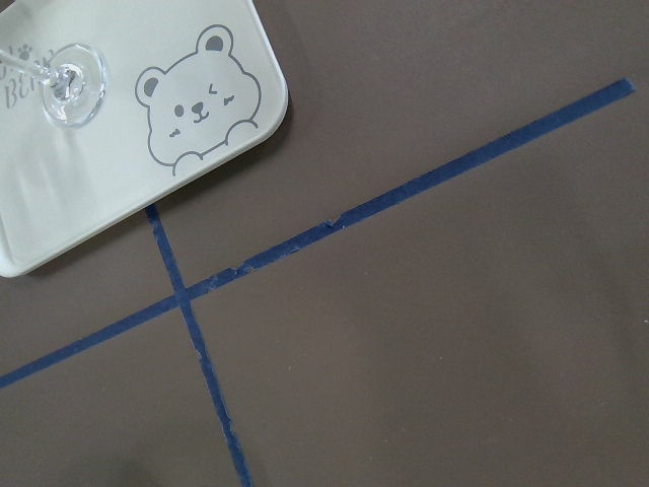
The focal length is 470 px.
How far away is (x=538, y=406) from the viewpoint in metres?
0.276

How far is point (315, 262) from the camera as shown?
0.324 m

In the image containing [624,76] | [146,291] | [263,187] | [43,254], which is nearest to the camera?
[624,76]

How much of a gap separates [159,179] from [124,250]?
0.066 m

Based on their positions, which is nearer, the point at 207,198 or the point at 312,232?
the point at 312,232

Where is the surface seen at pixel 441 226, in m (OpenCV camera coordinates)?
(0.073, -0.010, 0.297)

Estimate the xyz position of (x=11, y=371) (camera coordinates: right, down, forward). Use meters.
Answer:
(-0.279, 0.115, 0.415)

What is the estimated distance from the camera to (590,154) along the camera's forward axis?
27.1cm

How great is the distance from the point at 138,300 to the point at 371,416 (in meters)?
0.201

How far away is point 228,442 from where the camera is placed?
34.2 centimetres

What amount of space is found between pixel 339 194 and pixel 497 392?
0.160 m

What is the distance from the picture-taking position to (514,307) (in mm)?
282

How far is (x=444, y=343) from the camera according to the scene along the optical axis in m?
0.295

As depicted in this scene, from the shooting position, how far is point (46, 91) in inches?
15.96

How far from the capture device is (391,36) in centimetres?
31.1

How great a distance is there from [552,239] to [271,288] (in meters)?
0.185

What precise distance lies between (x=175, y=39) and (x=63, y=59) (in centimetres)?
11.2

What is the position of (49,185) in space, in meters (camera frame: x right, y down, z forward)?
(-0.238, -0.049, 0.404)

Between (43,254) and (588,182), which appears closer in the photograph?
(588,182)

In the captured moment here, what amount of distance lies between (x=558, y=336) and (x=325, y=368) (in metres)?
0.147

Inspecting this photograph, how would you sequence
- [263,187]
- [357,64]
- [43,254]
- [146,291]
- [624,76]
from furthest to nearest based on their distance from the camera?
[43,254], [146,291], [263,187], [357,64], [624,76]

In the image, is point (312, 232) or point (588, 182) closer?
point (588, 182)

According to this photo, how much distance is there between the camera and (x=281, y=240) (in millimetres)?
333
